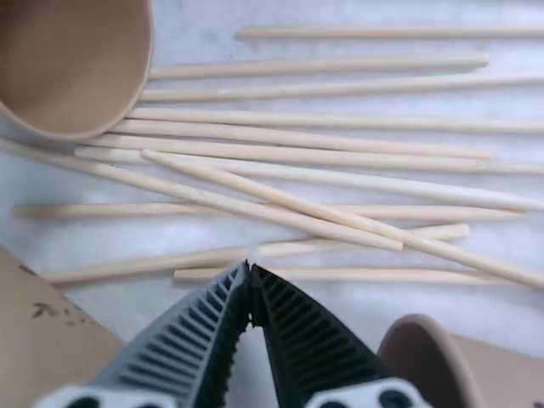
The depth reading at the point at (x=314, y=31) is 0.156 m.
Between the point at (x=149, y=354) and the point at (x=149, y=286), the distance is 0.062 m.
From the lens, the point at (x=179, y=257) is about 0.146 m away.
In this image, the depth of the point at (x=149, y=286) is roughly 0.146 m.
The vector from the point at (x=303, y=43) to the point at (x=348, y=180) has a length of 0.060 m.
